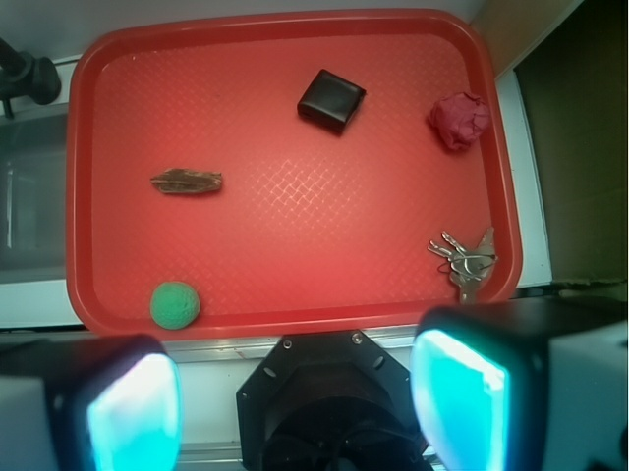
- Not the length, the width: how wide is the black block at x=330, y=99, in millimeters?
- ~48 mm
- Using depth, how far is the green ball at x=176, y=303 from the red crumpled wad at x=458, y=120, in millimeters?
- ~294 mm
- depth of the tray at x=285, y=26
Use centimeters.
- ~30.9 cm
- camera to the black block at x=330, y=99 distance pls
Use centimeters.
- ~29.1 cm
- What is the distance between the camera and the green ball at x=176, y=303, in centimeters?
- ~26.8 cm
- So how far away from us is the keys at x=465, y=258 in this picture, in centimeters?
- ~29.1 cm
